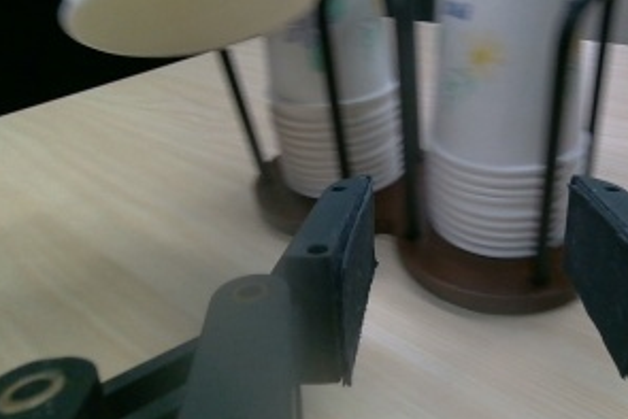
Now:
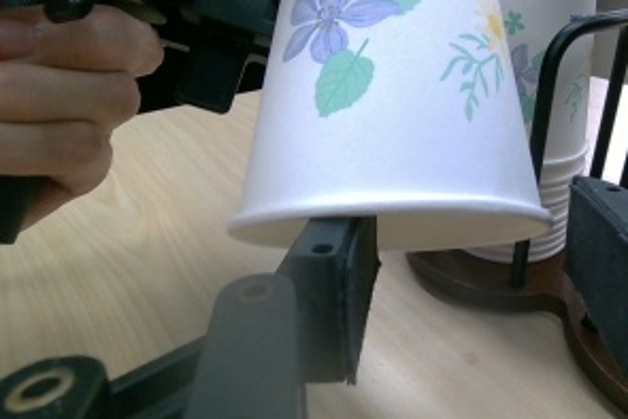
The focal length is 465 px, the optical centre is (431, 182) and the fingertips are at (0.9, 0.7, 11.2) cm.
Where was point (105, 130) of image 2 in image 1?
out of view
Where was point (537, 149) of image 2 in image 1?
[330, 90]
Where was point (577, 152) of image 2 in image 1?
[382, 89]
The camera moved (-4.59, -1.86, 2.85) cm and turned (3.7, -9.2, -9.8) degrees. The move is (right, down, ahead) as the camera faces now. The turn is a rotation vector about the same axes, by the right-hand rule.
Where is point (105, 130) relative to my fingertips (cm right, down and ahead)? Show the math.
Match in image 1: out of view, so can't triangulate
Depth by eye ~ 14.3 cm
Right of the camera ~ -10.2 cm
Down from the camera ~ -1.6 cm
From the fingertips = (right, down, depth) - fingertips = (-10.2, -1.6, 14.3) - (0.9, 0.7, 11.2) = (-11.1, -2.3, 3.1) cm
If I closed now, would that point be between the fingertips? no
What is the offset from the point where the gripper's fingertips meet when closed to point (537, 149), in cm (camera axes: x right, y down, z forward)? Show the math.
Match in image 1: (330, 90)
Lens distortion: small
Corrected for the turn = (330, 90) rotated by (-3.7, 9.2, 9.8) degrees = (421, 113)
Shift in x = 421 - 537 = -116 px
Pixels from centre = 421 - 431 = -10 px
Depth = (focal length * move right - pixels from centre * move ahead) / shift = (465 * (-4.59) - (-10) * 2.85) / (-116) = (-2134.35 - (-28.5)) / (-116) = -2105.85 / (-116) = 18.2 cm
Right of the camera = (x - centre x) * depth / focal length = (537 - 431) * 18.2 / 465 = 4.1 cm
Down from the camera = (y - centre y) * depth / focal length = (149 - 182) * 18.2 / 465 = -1.3 cm
From the fingertips = (right, down, depth) - fingertips = (4.1, -1.3, 18.2) - (0.9, 0.7, 11.2) = (3.2, -2.0, 7.0) cm
If I closed now, would that point be between the fingertips? no
